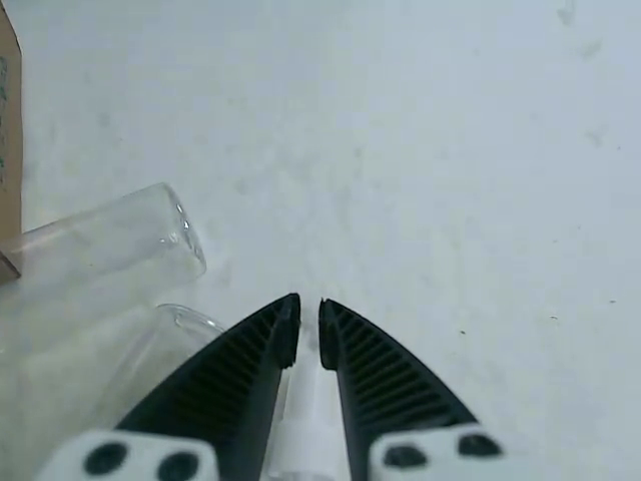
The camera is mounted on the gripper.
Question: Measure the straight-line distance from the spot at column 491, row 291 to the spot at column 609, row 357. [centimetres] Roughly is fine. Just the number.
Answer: 6

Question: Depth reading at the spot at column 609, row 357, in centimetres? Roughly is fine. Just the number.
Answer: 21

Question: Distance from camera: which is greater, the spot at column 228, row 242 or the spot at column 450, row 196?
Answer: spot at column 450, row 196

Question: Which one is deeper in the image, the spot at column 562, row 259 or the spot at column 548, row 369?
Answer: spot at column 562, row 259

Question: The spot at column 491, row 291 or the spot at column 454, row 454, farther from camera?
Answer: spot at column 491, row 291

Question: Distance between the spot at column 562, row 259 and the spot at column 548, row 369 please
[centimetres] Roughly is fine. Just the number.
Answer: 7

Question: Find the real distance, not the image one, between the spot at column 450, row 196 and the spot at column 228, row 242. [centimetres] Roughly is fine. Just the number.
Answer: 13

